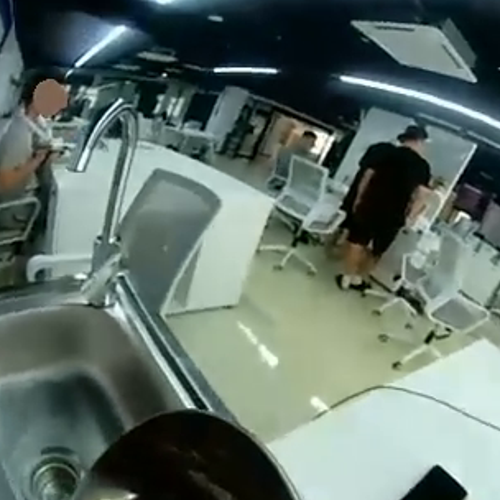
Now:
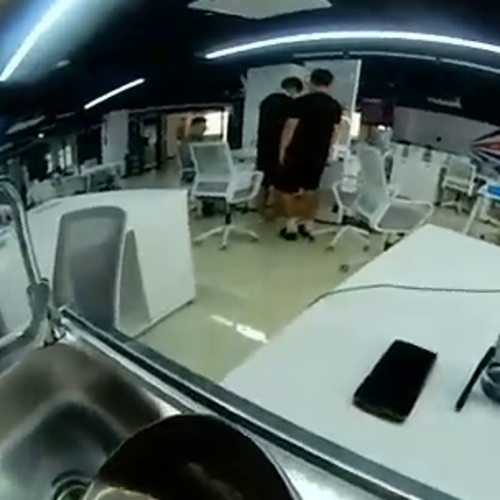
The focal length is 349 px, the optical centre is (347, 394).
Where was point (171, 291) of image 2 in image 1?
[217, 288]
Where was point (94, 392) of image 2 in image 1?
[118, 376]
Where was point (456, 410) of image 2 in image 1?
out of view
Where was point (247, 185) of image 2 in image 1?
[327, 219]
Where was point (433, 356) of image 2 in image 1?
[464, 494]
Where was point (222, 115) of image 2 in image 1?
[328, 139]
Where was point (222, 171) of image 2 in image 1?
[310, 195]
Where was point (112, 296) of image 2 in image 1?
[170, 280]
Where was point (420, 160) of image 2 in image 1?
[488, 260]
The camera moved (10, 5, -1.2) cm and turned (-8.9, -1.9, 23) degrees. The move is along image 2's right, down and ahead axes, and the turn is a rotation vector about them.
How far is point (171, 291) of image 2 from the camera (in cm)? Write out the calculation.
In image 1: (217, 288)
Lens distortion: too large to triangulate
Estimated depth ≈ 182.1 cm
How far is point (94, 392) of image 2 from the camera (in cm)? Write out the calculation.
In image 1: (118, 376)
Lens distortion: too large to triangulate
Estimated depth ≈ 46.2 cm
